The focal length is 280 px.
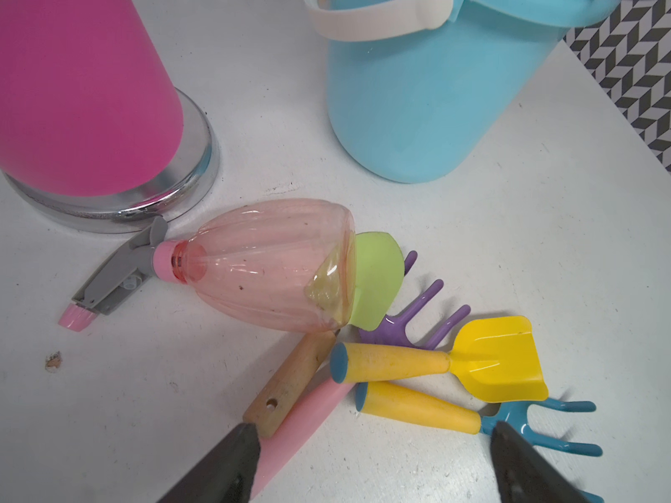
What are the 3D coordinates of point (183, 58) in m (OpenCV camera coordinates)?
(-0.169, -0.202, 0.334)

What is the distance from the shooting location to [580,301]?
29.6cm

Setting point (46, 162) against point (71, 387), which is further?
point (71, 387)

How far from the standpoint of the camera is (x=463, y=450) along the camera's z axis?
0.714ft

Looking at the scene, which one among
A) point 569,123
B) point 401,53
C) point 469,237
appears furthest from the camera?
point 569,123

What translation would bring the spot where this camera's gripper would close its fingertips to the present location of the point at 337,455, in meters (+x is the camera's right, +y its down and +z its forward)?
(-0.004, 0.087, 0.111)

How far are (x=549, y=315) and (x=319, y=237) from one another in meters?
0.26

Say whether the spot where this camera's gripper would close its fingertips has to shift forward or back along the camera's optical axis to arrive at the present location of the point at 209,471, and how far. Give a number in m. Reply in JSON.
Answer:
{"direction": "back", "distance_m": 0.025}

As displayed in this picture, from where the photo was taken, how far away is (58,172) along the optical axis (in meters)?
0.18

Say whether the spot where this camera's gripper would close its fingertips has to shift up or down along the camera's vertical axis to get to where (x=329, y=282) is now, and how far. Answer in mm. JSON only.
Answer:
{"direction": "up", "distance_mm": 35}

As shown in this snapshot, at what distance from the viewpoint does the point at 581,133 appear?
0.42m

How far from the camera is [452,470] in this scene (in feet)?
0.69

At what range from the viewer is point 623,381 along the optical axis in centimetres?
26.6

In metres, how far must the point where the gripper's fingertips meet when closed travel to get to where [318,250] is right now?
0.11

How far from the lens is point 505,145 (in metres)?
0.38

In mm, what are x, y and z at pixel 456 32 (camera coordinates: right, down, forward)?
(72, -121, 167)

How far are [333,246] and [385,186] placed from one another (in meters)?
0.15

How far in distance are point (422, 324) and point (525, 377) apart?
0.10m

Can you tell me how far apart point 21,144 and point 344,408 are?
0.806ft

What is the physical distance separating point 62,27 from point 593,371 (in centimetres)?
44.7

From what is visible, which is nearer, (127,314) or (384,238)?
(127,314)

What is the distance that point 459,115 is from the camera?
225 mm

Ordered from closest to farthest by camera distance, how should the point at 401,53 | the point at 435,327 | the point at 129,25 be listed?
1. the point at 129,25
2. the point at 401,53
3. the point at 435,327

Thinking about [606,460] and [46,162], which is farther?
[606,460]

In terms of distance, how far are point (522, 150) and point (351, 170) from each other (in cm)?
25.8

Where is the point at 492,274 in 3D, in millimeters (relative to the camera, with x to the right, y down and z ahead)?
(168, 23, 290)

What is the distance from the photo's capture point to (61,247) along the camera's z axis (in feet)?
0.76
